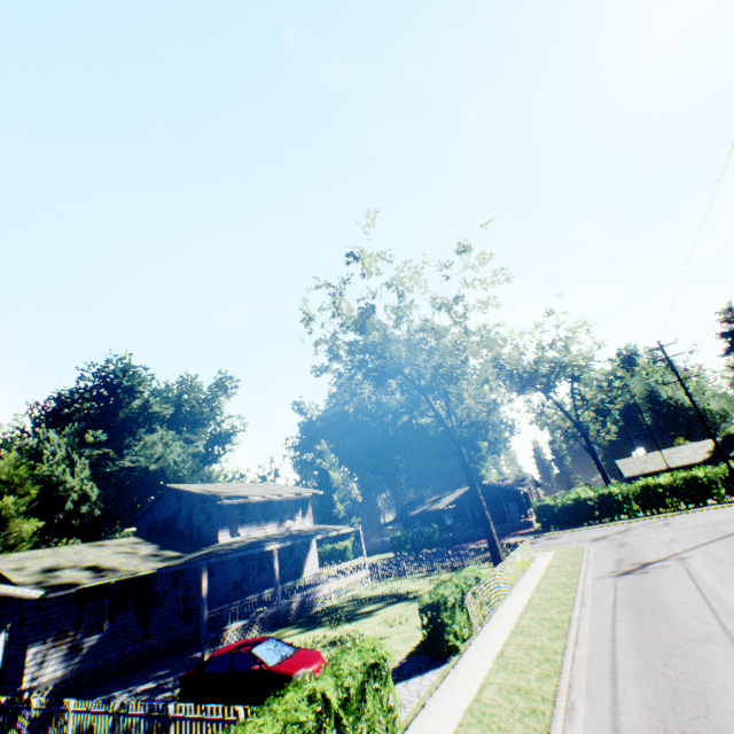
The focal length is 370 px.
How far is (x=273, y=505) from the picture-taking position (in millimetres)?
30578

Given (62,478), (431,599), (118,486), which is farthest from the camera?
(118,486)

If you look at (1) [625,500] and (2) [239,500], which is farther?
(1) [625,500]

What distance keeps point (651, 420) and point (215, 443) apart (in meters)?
79.2

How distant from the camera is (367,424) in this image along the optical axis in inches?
2867

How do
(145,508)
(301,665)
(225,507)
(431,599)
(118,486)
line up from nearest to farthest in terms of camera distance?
1. (301,665)
2. (431,599)
3. (225,507)
4. (145,508)
5. (118,486)

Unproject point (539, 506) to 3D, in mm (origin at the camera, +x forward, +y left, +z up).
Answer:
(40000, -18812, -15188)

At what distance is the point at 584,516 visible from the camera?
37.6 metres

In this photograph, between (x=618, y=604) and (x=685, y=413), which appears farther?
(x=685, y=413)

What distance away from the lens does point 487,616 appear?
14.9m

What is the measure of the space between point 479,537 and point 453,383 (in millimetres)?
27551

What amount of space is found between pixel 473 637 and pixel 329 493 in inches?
1896

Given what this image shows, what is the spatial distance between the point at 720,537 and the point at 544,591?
39.1 feet

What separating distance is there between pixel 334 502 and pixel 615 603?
48.7 metres

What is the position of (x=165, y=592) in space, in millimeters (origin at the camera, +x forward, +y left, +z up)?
(21375, 11723, -13126)

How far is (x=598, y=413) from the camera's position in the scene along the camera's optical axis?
51.6 meters

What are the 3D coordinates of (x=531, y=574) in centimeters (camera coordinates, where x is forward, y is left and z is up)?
(2064, -926, -1164)

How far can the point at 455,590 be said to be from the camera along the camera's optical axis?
13.2 m

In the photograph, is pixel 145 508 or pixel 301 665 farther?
pixel 145 508

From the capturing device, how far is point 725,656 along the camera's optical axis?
8.58 metres

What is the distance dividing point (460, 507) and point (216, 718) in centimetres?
5209

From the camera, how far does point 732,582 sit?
43.2 feet

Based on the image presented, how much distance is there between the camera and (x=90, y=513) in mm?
35031
